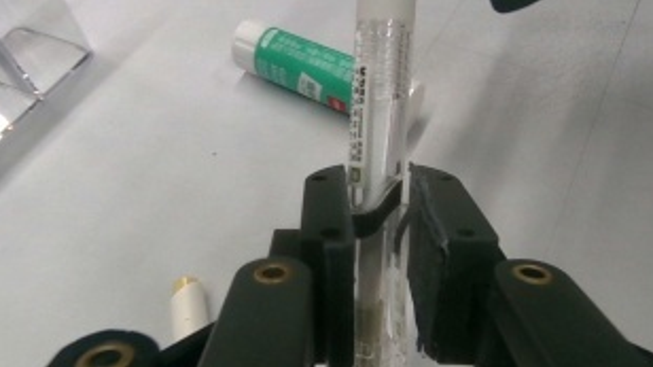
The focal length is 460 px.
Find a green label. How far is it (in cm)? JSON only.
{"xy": [297, 64], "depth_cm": 21.1}
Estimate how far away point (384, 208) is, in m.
0.091
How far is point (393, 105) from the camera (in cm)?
9.1
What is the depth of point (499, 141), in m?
0.214
